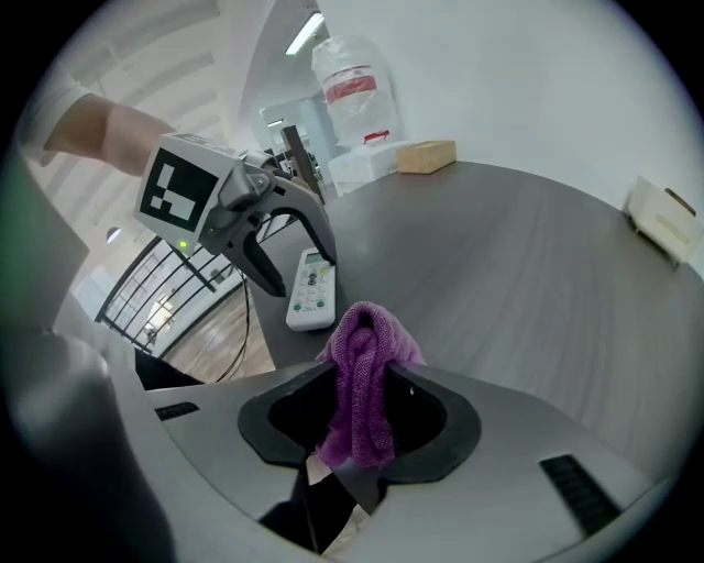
Question: how far away is the cloth at (362, 374) from the camera in this shot
A rough figure will do.
Answer: About 0.09 m

Question: Is the spot at (361, 150) less than 1 m from the camera? Reply YES or NO.
Answer: YES

Question: Distance of the spot at (307, 223) from the lens? A rough figure will do.
Answer: About 0.16 m

Question: What is the distance between the camera and the remote at (310, 291)? A rough figure will do.
Answer: About 0.18 m

Question: camera to the spot at (426, 368) distance pls
A rough figure will do.
Answer: About 0.08 m

Question: Is the gap between the camera and the spot at (361, 220) smaller than 0.2 m? Reply YES or NO.
Answer: NO

Question: Work out how far the spot at (248, 267) is from the camera's viewpoint. A rough figure will do.
Answer: About 0.16 m

